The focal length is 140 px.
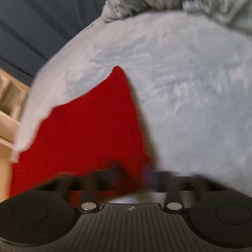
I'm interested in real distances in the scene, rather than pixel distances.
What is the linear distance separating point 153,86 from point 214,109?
0.415 ft

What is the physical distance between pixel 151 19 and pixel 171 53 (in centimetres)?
28.1

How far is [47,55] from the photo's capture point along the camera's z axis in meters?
1.097

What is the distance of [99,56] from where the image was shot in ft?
1.599

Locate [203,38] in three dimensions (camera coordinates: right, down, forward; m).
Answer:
(0.174, -0.202, 0.247)

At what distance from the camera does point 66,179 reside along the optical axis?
0.081 metres

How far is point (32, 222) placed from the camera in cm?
3.8

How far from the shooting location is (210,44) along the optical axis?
9.07 inches

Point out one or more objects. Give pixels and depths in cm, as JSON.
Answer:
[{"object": "blanket", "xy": [211, 96], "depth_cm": 19.1}, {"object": "garment", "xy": [86, 132], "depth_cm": 27.6}]

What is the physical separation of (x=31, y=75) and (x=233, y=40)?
1551 millimetres

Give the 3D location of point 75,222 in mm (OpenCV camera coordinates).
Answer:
(-21, 39, 46)

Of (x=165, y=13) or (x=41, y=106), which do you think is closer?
(x=165, y=13)

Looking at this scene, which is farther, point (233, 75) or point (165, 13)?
point (165, 13)

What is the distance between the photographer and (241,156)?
13.2 centimetres

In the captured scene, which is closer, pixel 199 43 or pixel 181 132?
pixel 181 132

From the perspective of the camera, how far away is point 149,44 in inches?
13.71

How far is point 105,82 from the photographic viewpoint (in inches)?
12.37

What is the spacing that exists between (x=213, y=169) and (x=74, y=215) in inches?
6.53
